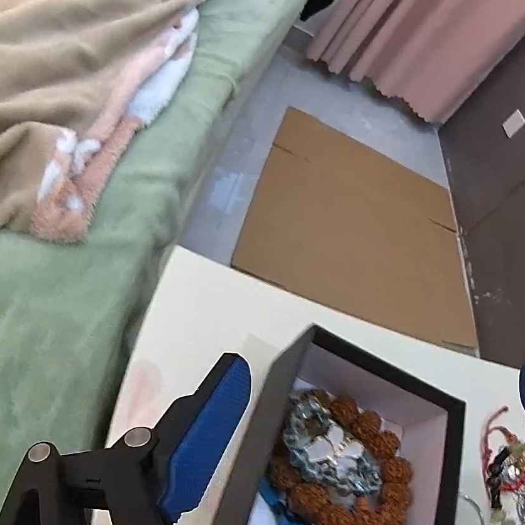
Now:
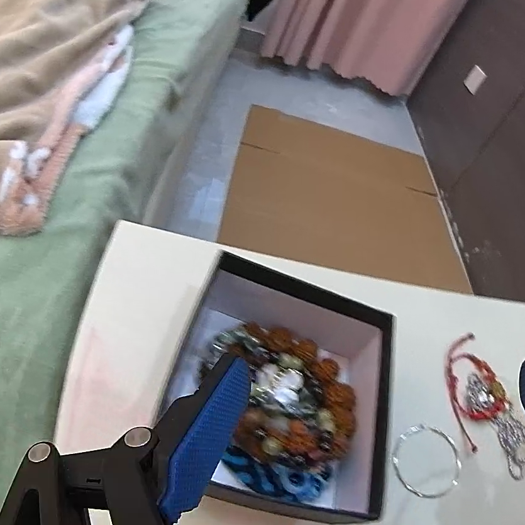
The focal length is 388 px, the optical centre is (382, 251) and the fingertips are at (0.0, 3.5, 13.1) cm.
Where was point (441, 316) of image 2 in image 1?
[477, 384]
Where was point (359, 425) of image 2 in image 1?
[416, 501]
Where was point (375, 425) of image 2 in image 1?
[437, 507]
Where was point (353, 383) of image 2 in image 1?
[410, 457]
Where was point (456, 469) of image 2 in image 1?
out of view
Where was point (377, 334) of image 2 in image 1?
[443, 415]
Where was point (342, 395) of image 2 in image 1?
[402, 470]
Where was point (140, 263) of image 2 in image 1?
[195, 301]
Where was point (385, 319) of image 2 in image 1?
[454, 404]
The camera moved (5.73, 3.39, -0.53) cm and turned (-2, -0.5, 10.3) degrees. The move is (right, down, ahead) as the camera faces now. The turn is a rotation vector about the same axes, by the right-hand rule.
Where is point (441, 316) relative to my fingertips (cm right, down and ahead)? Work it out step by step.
Same point in image 1: (477, 384)
Lens distortion: too large to triangulate
Estimated depth ≈ 31.7 cm
Right of the camera = (x - centre x) × depth / focal length = (441 - 382) × 31.7 / 388 = 4.8 cm
Down from the camera = (y - centre y) × depth / focal length = (316 - 251) × 31.7 / 388 = 5.3 cm
From the fingertips = (right, down, depth) - fingertips = (4.8, 5.3, 31.7) - (0.0, 3.5, 13.1) = (4.8, 1.8, 18.6) cm
Would the fingertips close on that exact spot? no
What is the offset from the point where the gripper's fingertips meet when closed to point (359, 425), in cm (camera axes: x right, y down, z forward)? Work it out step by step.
Same point in image 1: (416, 501)
Lens distortion: too large to triangulate
Estimated depth ≈ 19.3 cm
Right of the camera ≈ -1.2 cm
Down from the camera ≈ 9.4 cm
From the fingertips = (right, down, depth) - fingertips = (-1.2, 9.4, 19.3) - (0.0, 3.5, 13.1) = (-1.2, 5.9, 6.2) cm
Would the fingertips close on that exact spot? no
